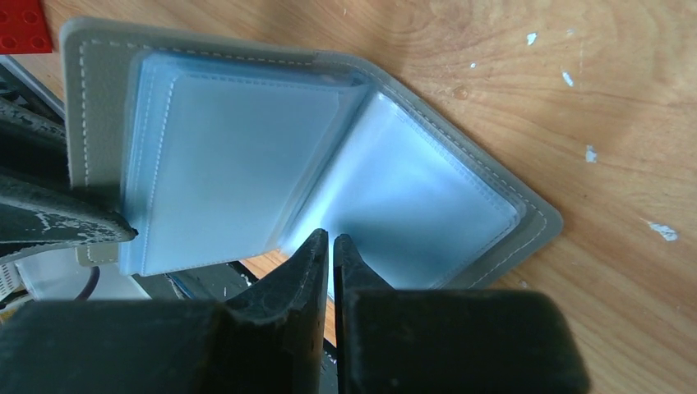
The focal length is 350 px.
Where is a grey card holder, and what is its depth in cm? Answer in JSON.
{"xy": [247, 143], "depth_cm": 10.7}
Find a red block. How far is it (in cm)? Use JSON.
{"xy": [25, 38], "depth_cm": 24.5}
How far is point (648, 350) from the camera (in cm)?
10.2
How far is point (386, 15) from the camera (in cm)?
11.2
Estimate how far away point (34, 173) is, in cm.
10.4
